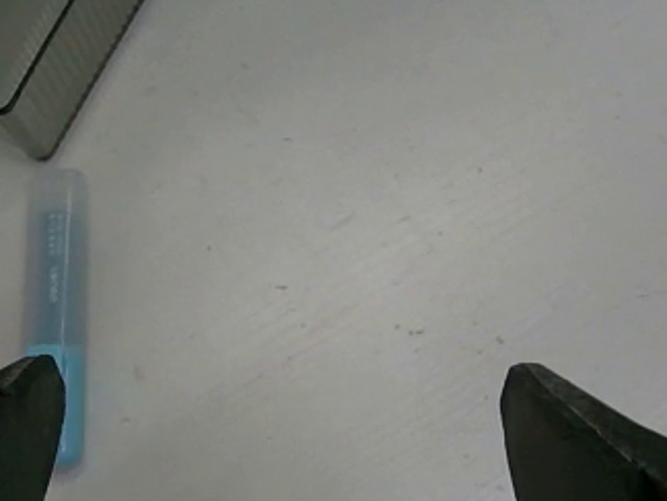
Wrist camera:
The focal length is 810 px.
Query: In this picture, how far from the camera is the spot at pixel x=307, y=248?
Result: 13.1 in
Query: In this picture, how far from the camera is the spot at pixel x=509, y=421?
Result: 5.7 in
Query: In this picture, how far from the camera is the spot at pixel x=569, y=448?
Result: 4.4 in
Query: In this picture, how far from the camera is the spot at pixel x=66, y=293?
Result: 12.4 in
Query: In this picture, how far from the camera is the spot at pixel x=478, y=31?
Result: 14.2 in
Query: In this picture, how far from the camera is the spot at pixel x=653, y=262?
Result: 13.2 in
